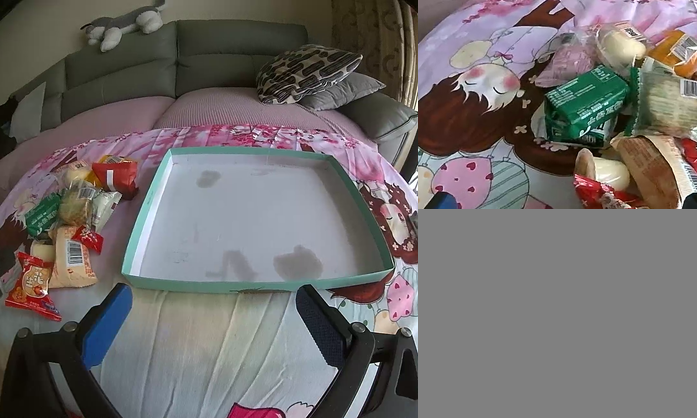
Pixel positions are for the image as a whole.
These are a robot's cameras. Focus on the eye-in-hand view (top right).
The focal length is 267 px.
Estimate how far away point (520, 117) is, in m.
0.28
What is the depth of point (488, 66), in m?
0.33
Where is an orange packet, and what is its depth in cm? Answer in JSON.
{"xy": [681, 50], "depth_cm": 26.0}
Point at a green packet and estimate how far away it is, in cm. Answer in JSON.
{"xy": [584, 106], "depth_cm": 21.4}
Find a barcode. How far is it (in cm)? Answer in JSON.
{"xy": [695, 179], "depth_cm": 18.0}
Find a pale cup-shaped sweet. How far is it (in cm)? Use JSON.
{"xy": [602, 171], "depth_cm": 19.2}
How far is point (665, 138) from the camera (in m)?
0.20
